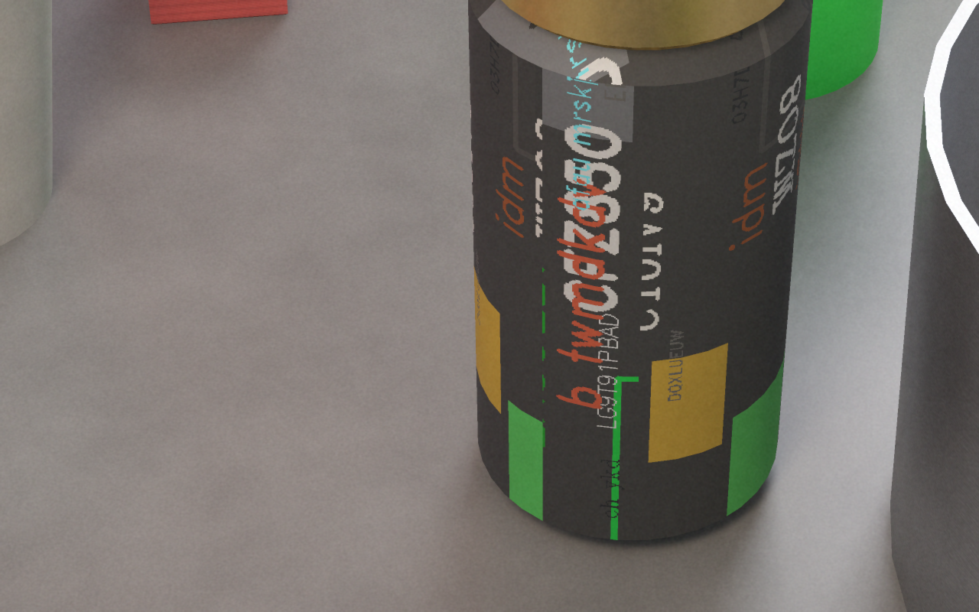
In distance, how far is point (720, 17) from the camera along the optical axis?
502 mm

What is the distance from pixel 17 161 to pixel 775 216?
0.704 ft

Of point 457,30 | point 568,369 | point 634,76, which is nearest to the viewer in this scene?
point 634,76

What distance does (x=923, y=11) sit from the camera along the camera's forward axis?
29.58 inches

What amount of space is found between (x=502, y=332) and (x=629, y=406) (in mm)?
32

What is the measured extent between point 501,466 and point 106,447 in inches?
3.79

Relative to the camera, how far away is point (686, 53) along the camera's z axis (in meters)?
0.506

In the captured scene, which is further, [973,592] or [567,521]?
[567,521]

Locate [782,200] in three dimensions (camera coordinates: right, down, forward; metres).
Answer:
(0.061, -0.022, 0.545)

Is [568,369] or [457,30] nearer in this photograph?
[568,369]

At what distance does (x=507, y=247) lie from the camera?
0.548 metres

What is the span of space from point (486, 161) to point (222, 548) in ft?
0.379

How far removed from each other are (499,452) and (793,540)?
2.73 inches

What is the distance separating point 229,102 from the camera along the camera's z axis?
2.371ft

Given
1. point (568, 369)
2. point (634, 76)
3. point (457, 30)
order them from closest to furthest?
point (634, 76) < point (568, 369) < point (457, 30)

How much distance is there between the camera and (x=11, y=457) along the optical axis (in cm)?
61.8

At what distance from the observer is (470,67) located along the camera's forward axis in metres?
0.539

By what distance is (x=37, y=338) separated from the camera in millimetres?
649

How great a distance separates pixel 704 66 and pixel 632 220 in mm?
37

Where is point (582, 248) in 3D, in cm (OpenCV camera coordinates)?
(1.9, -1.2, 53.4)

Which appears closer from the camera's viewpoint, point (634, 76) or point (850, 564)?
point (634, 76)

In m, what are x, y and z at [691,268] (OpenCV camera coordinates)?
(0.041, -0.008, 0.537)

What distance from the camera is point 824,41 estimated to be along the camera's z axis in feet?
2.327
